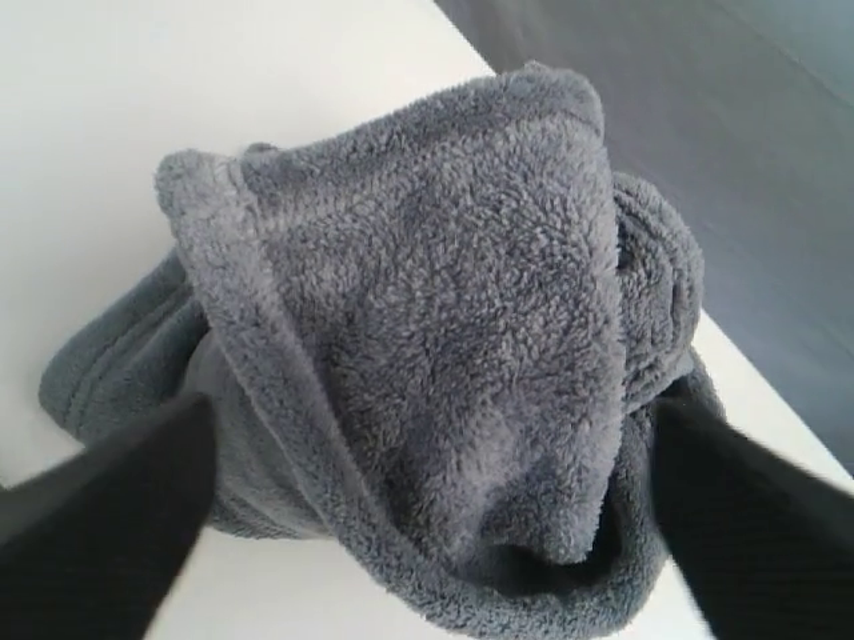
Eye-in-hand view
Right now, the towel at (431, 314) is 5.8 cm from the gripper tips.
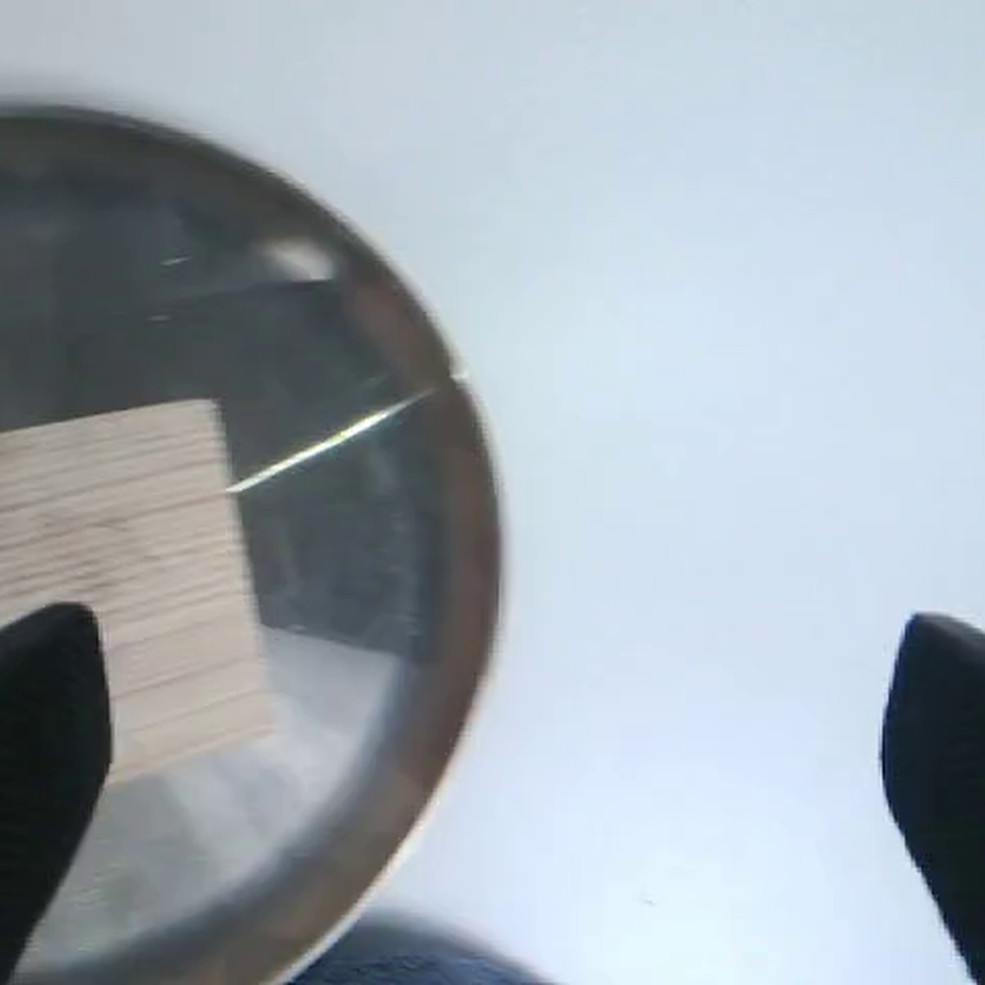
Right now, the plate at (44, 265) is 22.6 cm from the gripper tips.
